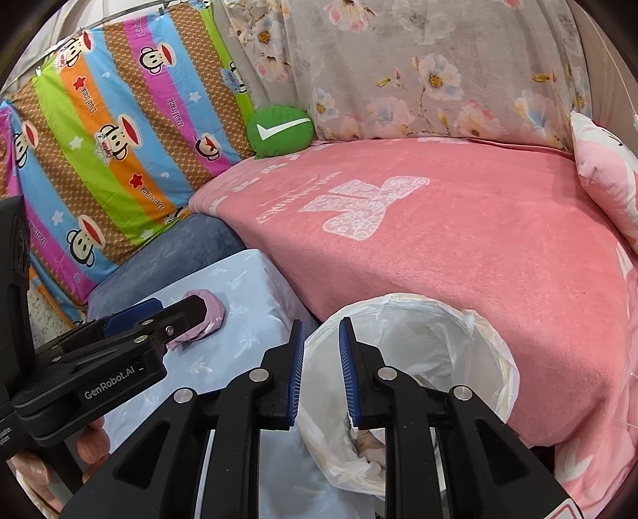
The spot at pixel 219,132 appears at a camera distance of 1.029 m.
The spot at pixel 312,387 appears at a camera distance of 0.286 m.
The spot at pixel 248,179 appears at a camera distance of 0.937 m.
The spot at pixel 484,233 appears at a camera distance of 0.327 m.
